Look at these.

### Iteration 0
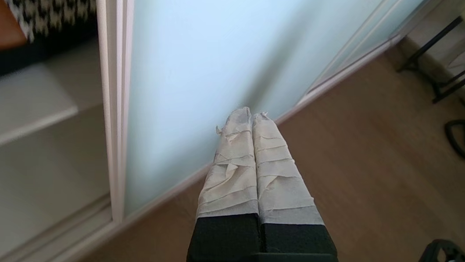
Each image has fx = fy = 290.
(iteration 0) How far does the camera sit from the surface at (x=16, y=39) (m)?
0.39 m
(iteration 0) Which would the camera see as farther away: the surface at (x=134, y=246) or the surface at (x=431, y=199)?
The surface at (x=431, y=199)

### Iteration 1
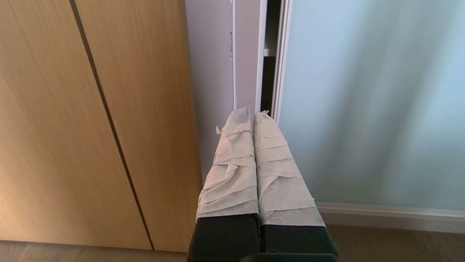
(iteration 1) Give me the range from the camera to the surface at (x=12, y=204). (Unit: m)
0.64 m
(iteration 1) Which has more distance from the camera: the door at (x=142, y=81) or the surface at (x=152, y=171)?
The surface at (x=152, y=171)
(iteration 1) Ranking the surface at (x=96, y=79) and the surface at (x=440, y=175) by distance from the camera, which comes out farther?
The surface at (x=440, y=175)
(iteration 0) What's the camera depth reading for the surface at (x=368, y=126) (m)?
1.53 m
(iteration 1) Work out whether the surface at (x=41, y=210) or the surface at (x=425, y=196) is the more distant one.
The surface at (x=425, y=196)
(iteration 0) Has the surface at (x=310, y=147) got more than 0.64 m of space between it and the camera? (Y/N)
Y
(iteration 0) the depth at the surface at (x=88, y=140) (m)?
0.91 m
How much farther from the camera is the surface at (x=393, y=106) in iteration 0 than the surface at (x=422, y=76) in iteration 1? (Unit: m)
1.02 m
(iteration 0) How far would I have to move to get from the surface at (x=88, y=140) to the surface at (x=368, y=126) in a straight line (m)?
1.33 m
